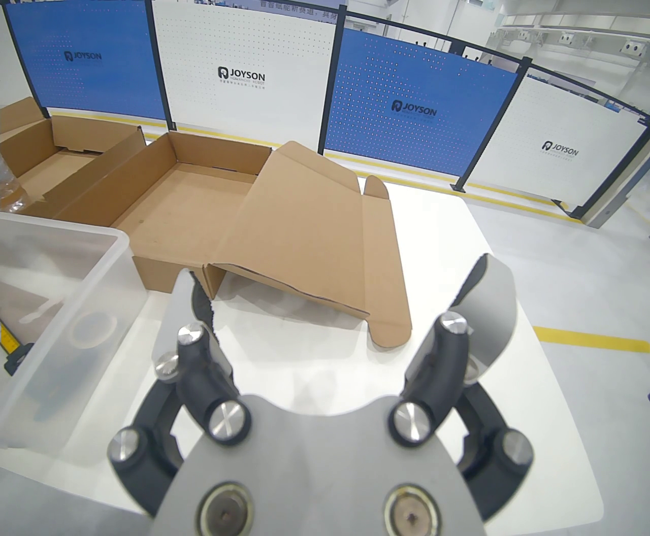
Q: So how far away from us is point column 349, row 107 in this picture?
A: 208.1 cm
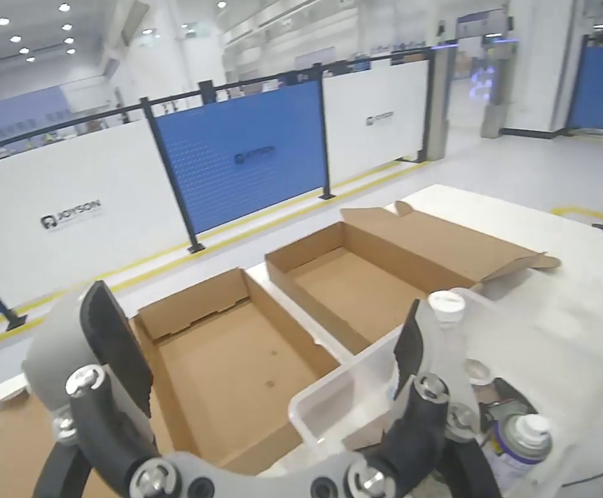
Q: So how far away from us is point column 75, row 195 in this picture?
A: 186.6 cm
